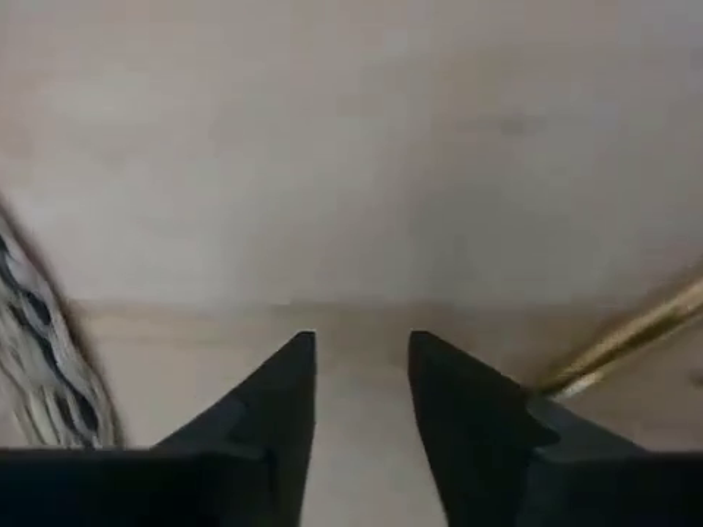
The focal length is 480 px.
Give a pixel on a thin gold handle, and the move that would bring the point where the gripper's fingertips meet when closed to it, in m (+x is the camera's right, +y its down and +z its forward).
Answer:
(665, 316), offset (0.063, -0.008, -0.007)

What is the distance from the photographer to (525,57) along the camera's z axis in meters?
0.097

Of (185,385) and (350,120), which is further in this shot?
(185,385)

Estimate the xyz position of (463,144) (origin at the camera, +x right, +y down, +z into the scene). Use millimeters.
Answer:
(23, -25, 102)

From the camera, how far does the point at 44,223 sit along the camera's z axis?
124 millimetres

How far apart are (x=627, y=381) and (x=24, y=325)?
0.154m

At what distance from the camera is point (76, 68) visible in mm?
114

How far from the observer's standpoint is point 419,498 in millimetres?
120

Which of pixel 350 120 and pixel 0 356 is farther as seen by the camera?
pixel 0 356

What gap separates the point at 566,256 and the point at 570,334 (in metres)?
0.017

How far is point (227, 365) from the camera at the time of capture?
0.122 meters

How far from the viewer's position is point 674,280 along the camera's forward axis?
0.101 meters

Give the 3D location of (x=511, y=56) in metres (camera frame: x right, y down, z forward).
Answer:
(0.032, -0.041, 0.097)

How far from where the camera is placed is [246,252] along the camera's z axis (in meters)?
0.115

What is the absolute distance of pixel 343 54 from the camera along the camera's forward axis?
10.3 centimetres

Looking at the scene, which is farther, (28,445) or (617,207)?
(28,445)

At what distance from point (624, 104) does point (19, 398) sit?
17.2 centimetres
